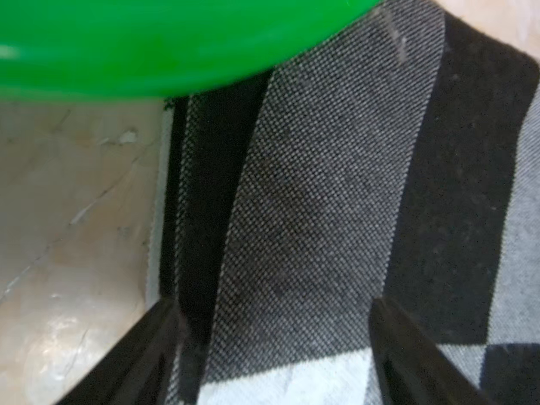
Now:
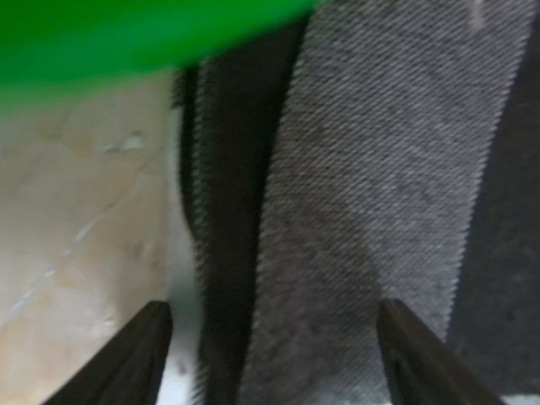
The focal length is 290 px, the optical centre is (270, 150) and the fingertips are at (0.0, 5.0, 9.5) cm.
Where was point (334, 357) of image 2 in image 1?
[295, 317]
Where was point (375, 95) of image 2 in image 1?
[329, 106]
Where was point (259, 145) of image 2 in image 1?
[237, 141]
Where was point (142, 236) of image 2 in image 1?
[133, 219]
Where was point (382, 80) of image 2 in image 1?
[334, 95]
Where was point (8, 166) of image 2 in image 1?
[12, 155]
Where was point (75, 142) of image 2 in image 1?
[75, 134]
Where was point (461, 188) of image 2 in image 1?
[393, 180]
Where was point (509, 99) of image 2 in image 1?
[426, 113]
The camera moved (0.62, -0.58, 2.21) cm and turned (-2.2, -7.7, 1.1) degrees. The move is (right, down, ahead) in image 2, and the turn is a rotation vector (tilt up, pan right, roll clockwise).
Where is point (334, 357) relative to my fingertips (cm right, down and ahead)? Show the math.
Same point in image 1: (295, 317)
Lens distortion: small
Corrected for the turn = (295, 317) rotated by (2.2, 7.7, -1.1) degrees = (337, 305)
Disparity in y = 305 - 357 = -52 px
Pixels from centre = 305 - 150 = 155 px
Depth = (focal length * move down - pixels from centre * move ahead) / disparity = (290 * (-0.58) - 155 * 2.21) / (-52) = (-168.2 - 342.55) / (-52) = -510.75 / (-52) = 9.8 cm
Right of the camera: about 2.2 cm
Down from the camera: about 6.6 cm
From the fingertips = (right, down, depth) - fingertips = (2.2, 6.6, 9.8) - (0.0, 5.0, 9.5) = (2.2, 1.6, 0.3) cm
Between the fingers? maybe
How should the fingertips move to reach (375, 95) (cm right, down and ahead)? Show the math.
Same point in image 1: (329, 106)
Lens distortion: small
Corrected for the turn = (329, 106) rotated by (2.2, 7.7, -1.1) degrees = (371, 91)
Disparity in x = 371 - 375 = -4 px, too small to triangulate
Depth: about 9.5 cm
Right of the camera = (x - centre x) * depth / focal length = (375 - 270) * 9.5 / 290 = 3.4 cm
Down from the camera = (y - centre y) * depth / focal length = (95 - 150) * 9.5 / 290 = -1.8 cm
From the fingertips = (right, down, depth) - fingertips = (3.4, -1.8, 9.5) - (0.0, 5.0, 9.5) = (3.4, -6.8, 0.0) cm
Between the fingers? no
